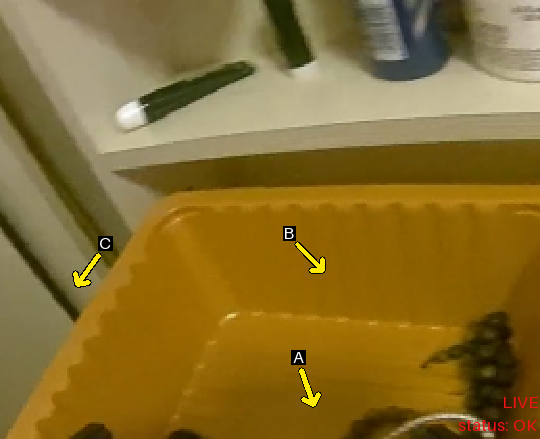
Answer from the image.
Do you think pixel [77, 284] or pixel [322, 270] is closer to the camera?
Pixel [322, 270].
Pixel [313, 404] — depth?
0.252 meters.
